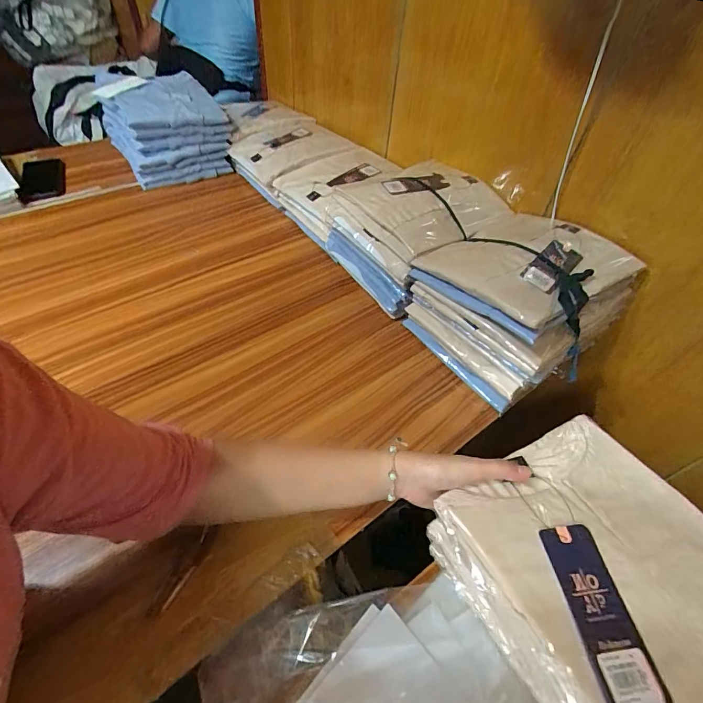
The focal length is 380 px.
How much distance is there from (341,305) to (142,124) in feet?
1.92

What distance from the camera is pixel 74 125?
1.60 meters

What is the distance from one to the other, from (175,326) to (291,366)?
8.31 inches

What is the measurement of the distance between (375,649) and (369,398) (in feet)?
0.95

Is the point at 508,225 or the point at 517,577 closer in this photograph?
the point at 517,577

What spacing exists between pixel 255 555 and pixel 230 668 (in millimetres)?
94

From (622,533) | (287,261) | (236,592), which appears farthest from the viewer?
(287,261)

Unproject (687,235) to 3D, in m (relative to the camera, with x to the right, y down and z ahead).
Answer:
(0.450, -0.155, 0.503)

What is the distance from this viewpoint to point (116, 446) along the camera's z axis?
0.28m

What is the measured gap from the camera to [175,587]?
381mm

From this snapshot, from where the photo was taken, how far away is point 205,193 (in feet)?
3.00

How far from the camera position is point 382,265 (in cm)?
61.8

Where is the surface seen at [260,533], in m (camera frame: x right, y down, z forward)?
(-0.101, 0.203, 0.418)

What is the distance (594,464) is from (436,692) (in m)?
0.26

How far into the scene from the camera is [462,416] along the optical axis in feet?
1.76

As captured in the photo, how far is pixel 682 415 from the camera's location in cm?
59.3

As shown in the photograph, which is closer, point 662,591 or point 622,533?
point 662,591

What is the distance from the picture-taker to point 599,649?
275 millimetres

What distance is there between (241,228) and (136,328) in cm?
33.8

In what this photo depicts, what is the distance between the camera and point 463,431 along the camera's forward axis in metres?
0.53

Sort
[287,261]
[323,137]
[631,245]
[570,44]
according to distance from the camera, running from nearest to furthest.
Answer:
[570,44] < [631,245] < [287,261] < [323,137]

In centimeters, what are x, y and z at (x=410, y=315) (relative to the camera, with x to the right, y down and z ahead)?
(9.7, -6.0, 61.4)

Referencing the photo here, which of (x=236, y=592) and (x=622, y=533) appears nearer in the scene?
(x=622, y=533)
